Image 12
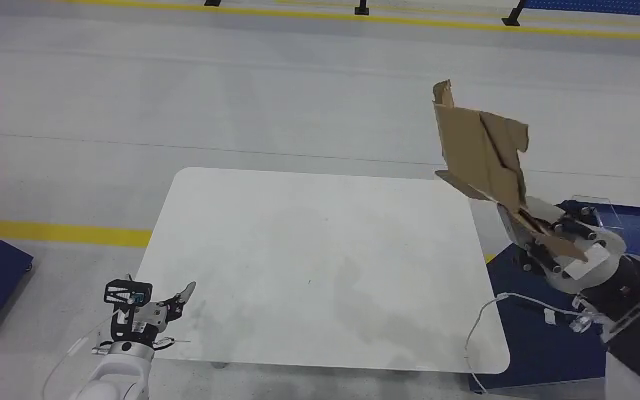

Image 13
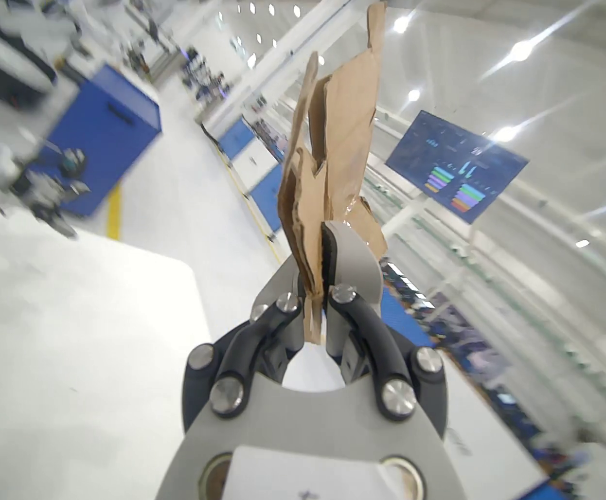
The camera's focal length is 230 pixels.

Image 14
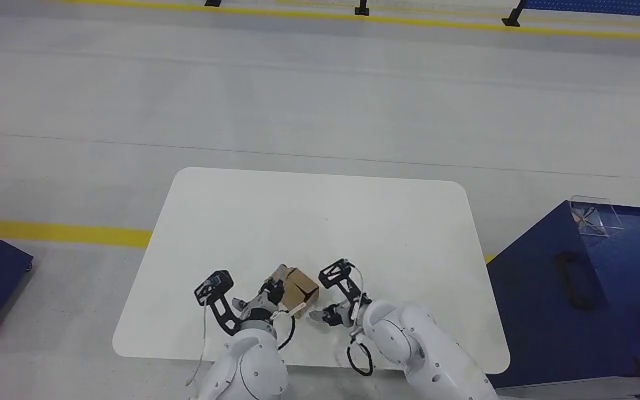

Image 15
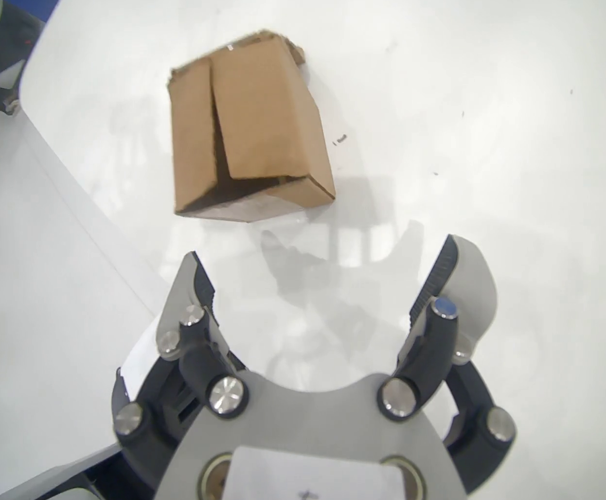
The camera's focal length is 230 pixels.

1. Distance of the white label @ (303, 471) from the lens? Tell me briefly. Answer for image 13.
0.05 m or so.
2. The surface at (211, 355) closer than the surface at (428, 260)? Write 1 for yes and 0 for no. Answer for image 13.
1
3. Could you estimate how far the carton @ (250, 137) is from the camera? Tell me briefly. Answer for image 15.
0.11 m from the camera.
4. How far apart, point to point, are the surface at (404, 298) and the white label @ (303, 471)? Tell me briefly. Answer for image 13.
About 3.75 m apart.
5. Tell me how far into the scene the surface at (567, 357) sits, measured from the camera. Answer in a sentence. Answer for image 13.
I'd say 2.81 m.
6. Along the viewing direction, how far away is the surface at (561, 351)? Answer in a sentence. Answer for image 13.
Its depth is about 2.84 m.
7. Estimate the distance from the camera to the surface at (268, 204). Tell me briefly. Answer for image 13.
4.49 m or so.
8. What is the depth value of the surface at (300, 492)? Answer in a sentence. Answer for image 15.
It's roughly 0.04 m from the lens.
